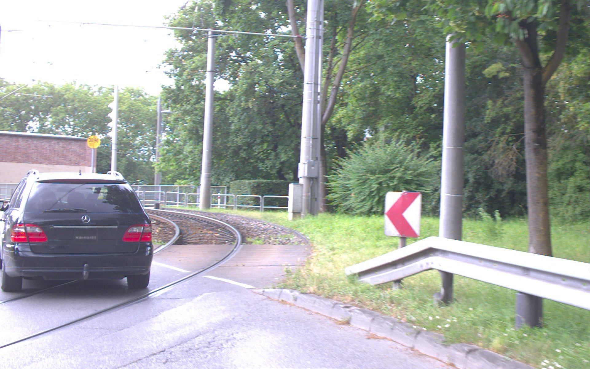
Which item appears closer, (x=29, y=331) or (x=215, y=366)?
(x=215, y=366)

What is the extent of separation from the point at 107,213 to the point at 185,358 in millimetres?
3712

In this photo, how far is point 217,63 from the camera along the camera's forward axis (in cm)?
4957

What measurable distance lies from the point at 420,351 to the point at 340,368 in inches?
39.5

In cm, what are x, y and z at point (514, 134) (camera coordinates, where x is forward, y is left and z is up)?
(3651, -770, 158)

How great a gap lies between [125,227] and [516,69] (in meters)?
28.6

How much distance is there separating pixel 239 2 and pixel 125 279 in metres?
27.8

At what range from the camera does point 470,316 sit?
9.15 metres

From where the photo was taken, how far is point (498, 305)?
9598 millimetres

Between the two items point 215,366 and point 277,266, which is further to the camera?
point 277,266

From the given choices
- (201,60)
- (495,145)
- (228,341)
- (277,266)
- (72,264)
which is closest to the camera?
(228,341)

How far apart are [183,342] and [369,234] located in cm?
1444

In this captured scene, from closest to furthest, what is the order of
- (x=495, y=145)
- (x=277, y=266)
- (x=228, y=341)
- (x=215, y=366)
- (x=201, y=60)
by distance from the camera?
1. (x=215, y=366)
2. (x=228, y=341)
3. (x=277, y=266)
4. (x=495, y=145)
5. (x=201, y=60)

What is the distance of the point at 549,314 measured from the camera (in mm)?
8623

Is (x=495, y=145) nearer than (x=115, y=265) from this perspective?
No

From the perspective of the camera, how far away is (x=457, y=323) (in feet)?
28.6

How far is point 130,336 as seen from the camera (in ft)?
30.8

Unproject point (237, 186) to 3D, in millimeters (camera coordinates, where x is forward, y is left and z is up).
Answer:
(52061, 2739, -299)

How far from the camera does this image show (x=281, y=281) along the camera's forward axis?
13762 mm

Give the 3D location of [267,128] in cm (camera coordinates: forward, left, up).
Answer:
(4906, 120, 243)

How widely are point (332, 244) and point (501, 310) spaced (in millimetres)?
10643

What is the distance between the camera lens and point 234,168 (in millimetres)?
52174

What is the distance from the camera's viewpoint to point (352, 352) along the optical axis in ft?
28.7
